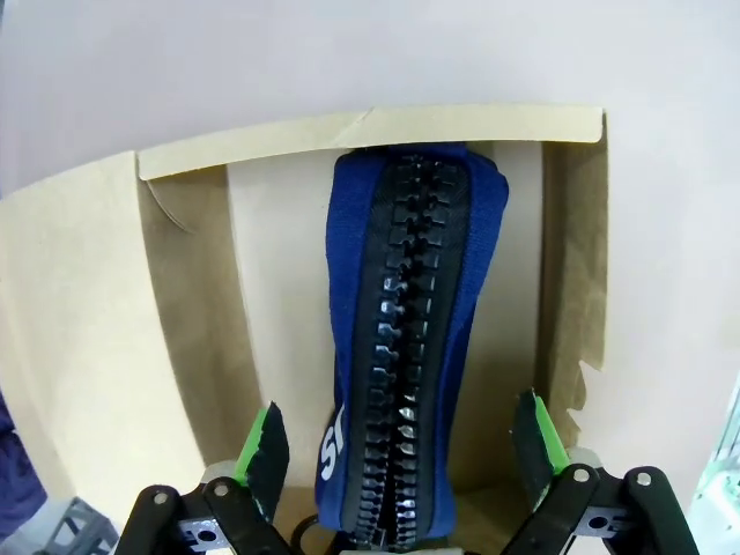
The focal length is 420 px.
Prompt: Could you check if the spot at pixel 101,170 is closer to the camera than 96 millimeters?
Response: no

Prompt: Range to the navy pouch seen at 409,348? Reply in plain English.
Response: Looks like 139 millimeters.

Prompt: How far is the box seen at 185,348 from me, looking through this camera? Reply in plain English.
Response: It's about 184 millimeters away.

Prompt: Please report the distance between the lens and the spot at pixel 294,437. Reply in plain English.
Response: Estimated at 278 millimeters.

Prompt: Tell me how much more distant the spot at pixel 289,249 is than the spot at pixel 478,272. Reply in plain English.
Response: It's 99 millimeters farther away.

